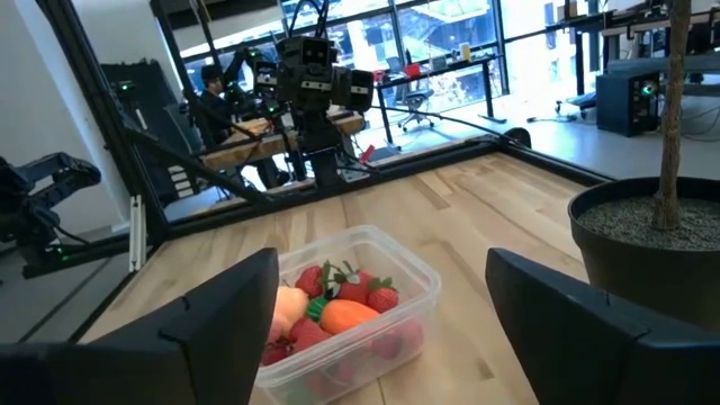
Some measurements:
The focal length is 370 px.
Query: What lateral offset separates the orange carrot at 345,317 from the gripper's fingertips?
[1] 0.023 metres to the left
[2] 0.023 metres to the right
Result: 1
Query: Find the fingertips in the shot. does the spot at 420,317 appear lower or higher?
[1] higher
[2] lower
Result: 2
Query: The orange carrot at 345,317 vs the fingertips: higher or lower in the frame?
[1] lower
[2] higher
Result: 1
